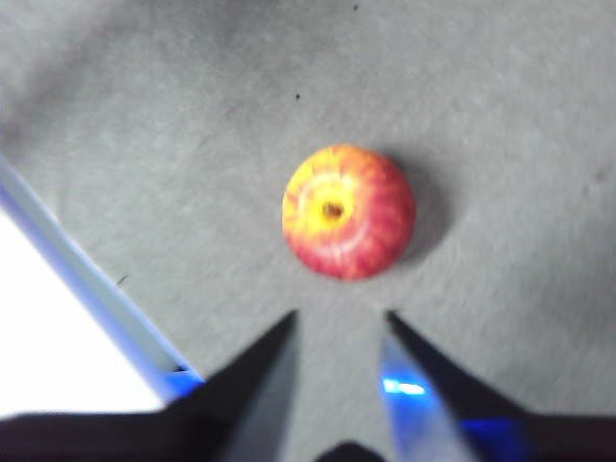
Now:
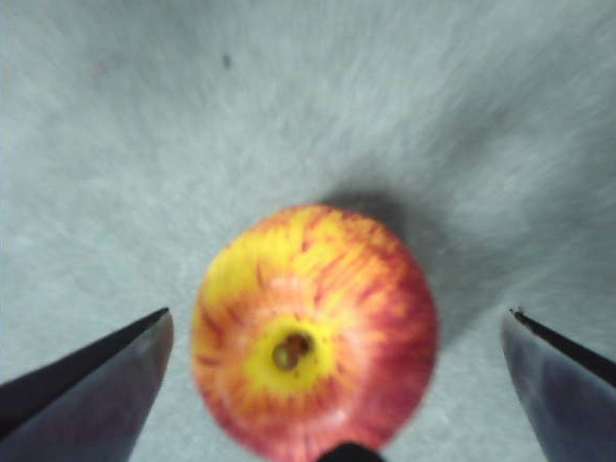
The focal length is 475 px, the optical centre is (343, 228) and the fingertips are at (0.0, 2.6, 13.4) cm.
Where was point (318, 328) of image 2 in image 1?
[344, 191]
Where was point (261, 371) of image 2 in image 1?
[317, 219]
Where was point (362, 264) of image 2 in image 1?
[363, 158]
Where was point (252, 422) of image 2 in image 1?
[313, 245]
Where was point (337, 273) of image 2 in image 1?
[350, 161]
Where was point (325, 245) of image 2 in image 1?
[344, 152]
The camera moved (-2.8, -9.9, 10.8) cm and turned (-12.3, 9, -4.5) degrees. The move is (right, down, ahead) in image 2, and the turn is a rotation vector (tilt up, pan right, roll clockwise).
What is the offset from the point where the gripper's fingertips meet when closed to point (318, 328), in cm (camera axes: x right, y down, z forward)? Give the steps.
Match in image 1: (344, 191)
Lens distortion: small
Corrected for the turn = (344, 191) rotated by (12.3, -9, 4.5) degrees = (274, 81)
Shift in y = 81 − 328 = -247 px
Pixels from centre = 81 − 228 = -147 px
Depth = (focal length × move down − pixels from centre × move ahead) / shift = (475 × (-9.9) − (-147) × 10.8) / (-247) = (-4702.5 − (-1587.6)) / (-247) = -3114.9 / (-247) = 12.6 cm
Right of the camera = (x − centre x) × depth / focal length = (318 − 343) × 12.6 / 475 = -0.7 cm
Down from the camera = (y − centre y) × depth / focal length = (328 − 228) × 12.6 / 475 = 2.7 cm
Offset = (right, down, depth) − fingertips = (-0.7, 2.7, 12.6) − (0.0, 2.6, 13.4) = (-0.7, 0.1, -0.8) cm
Is that point where the fingertips would close? yes
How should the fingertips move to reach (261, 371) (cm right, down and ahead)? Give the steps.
Match in image 1: (317, 219)
Lens distortion: small
Corrected for the turn = (317, 219) rotated by (12.3, -9, 4.5) degrees = (244, 108)
Shift in y = 108 − 371 = -263 px
Pixels from centre = 108 − 228 = -120 px
Depth = (focal length × move down − pixels from centre × move ahead) / shift = (475 × (-9.9) − (-120) × 10.8) / (-263) = (-4702.5 − (-1296)) / (-263) = -3406.5 / (-263) = 13.0 cm
Right of the camera = (x − centre x) × depth / focal length = (261 − 343) × 13.0 / 475 = -2.2 cm
Down from the camera = (y − centre y) × depth / focal length = (371 − 228) × 13.0 / 475 = 3.9 cm
Offset = (right, down, depth) − fingertips = (-2.2, 3.9, 13.0) − (0.0, 2.6, 13.4) = (-2.2, 1.3, -0.4) cm
Is that point where the fingertips would close? maybe
